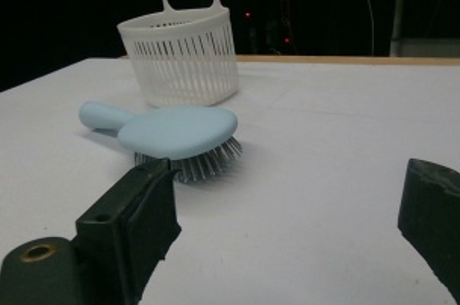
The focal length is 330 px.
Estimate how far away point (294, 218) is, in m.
0.211
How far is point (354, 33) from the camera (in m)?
1.565
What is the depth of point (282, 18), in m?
1.831
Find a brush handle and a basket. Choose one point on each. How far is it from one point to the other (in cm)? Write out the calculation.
Brush handle: at (100, 115), depth ≈ 33.7 cm
Basket: at (177, 41), depth ≈ 32.8 cm
Offset across the image ≈ 10.9 cm
Depth offset = 33.7 - 32.8 = 0.9 cm
Distance = √(offset across the image² + depth offset²) = √(10.9² + 0.9²) = 10.9 cm
